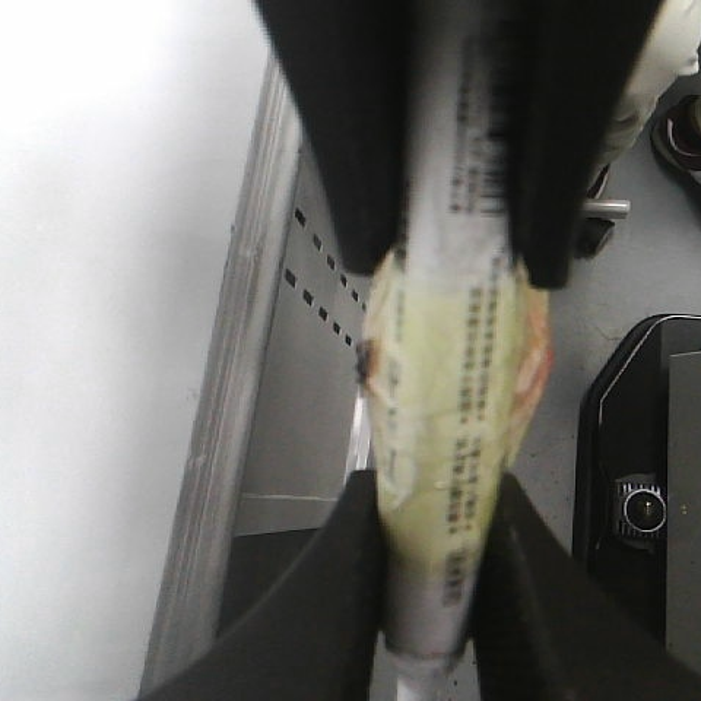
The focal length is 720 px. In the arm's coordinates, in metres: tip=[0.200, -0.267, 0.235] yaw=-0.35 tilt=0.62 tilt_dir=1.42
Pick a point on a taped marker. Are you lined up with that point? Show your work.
Taped marker: at (456, 367)
Going straight down, the gripper lands at: (432, 526)
Gap right in the picture ≈ 0.006 m
Gap up in the picture ≈ 0.018 m
Picture right, in the arm's axes = (cos(yaw), sin(yaw)) = (cos(-0.35), sin(-0.35)) = (0.939, -0.343)
Picture up, in the arm's axes = (-sin(yaw), cos(yaw)) = (0.343, 0.939)
Move = gap right × picture right + gap up × picture up = 0.006 × (0.939, -0.343) + 0.018 × (0.343, 0.939) = (0.012, 0.015) m
New position = tip + move = (0.200, -0.267) + (0.012, 0.015) = (0.212, -0.252) m
Length of the move = √(0.012² + 0.015²) = 0.019 m
Lined up (within 0.02 m)? 0.019 < 0.02, so yes
